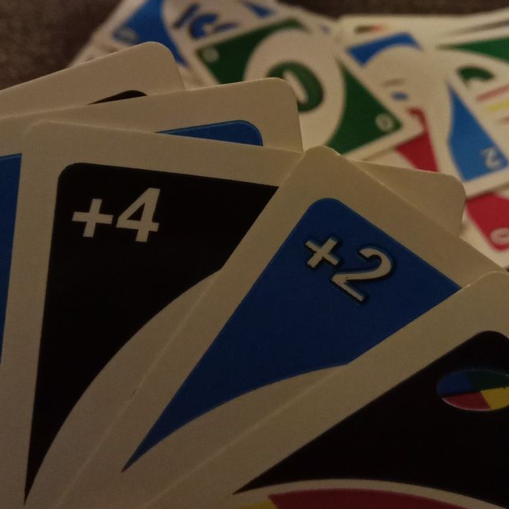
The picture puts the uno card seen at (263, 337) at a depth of 13 centimetres.
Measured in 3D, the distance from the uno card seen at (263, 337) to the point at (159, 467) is 2 centimetres.
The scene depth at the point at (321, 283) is 14 centimetres.
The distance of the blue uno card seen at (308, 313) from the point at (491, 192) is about 6 centimetres.
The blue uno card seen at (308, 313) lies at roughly 13 centimetres from the camera.
